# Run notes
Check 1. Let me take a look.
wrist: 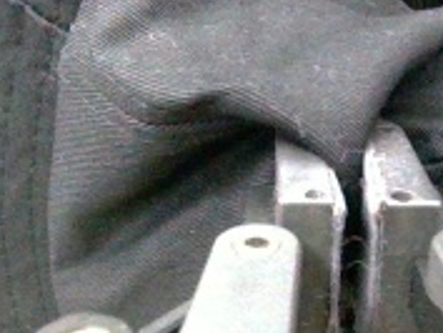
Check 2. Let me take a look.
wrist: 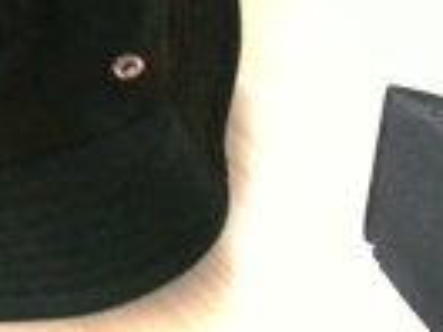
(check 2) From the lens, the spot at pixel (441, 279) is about 9 cm away.
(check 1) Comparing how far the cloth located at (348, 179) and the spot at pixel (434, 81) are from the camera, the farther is the spot at pixel (434, 81).
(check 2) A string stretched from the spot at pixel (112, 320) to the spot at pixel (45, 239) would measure 8 cm.
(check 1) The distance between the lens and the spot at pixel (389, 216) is 8 cm.
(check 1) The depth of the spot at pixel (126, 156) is 11 cm.
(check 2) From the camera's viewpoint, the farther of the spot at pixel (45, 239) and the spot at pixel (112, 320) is the spot at pixel (112, 320).
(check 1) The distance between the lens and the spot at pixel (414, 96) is 12 cm.
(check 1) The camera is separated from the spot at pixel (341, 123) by 9 cm.
